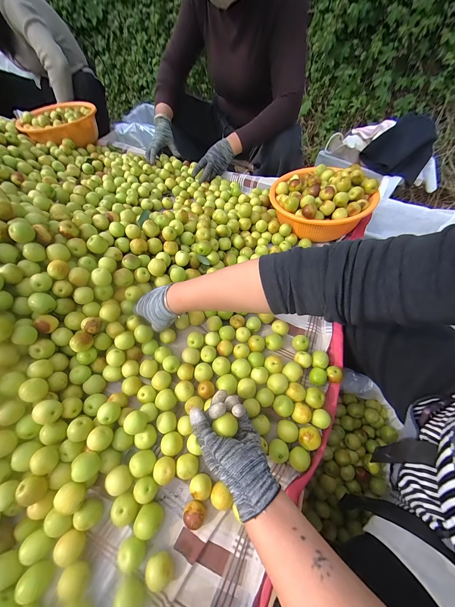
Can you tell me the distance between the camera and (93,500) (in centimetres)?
30.5

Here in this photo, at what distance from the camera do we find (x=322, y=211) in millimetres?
550

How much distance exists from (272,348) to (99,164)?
814 mm

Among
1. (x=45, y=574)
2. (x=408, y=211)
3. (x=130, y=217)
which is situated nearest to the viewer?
(x=45, y=574)

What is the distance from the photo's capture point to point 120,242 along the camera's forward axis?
1.546 ft

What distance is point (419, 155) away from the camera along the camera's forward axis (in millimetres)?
1162

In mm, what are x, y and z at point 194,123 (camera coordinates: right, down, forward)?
(-143, -768, 987)

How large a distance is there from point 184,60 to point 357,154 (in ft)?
3.353

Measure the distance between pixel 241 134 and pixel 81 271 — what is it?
0.699m

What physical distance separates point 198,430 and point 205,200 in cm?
63.1

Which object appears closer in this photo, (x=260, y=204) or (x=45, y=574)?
(x=45, y=574)

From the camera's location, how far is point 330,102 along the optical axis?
1.580m

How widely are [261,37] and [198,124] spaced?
0.400 metres

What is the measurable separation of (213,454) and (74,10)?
293.0cm

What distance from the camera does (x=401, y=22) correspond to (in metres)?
1.330

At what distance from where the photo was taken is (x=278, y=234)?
601 millimetres

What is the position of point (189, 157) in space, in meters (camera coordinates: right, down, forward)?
(-0.181, -0.696, 1.100)

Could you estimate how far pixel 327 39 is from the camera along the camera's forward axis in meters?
1.421

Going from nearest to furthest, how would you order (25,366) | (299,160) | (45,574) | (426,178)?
1. (45,574)
2. (25,366)
3. (299,160)
4. (426,178)

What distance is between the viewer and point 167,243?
0.498 m

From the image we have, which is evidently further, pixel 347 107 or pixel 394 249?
pixel 347 107

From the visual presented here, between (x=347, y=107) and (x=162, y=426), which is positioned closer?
(x=162, y=426)

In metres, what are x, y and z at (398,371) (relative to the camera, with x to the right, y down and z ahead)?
(0.312, 0.124, 0.408)
